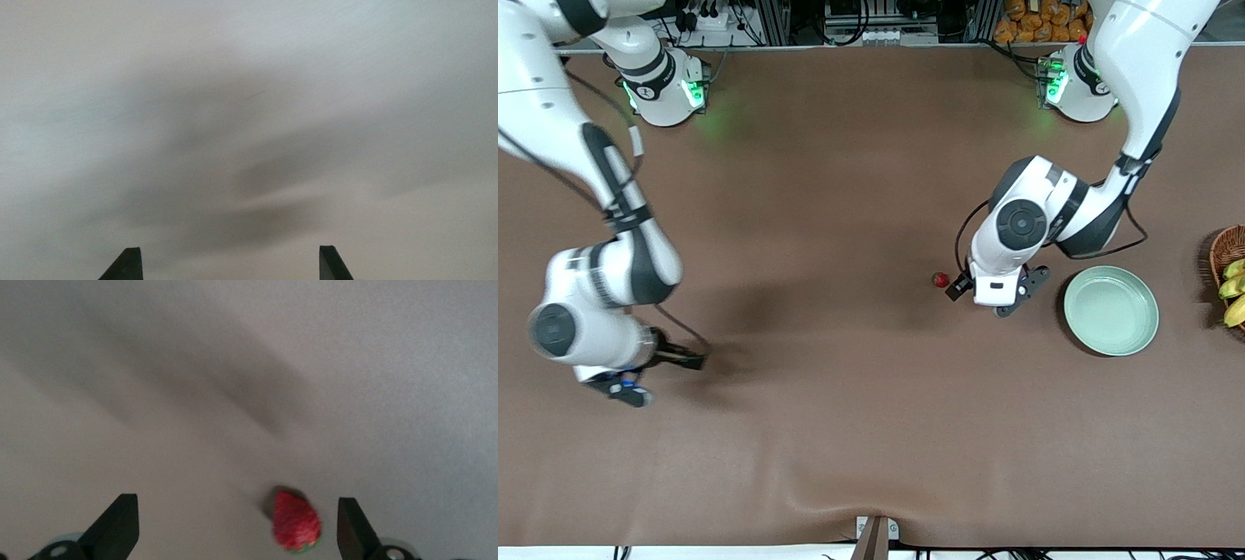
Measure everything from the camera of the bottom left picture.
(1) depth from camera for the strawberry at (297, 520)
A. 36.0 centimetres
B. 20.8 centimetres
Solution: B
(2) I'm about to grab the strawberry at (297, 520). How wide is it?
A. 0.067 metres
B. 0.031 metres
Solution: B
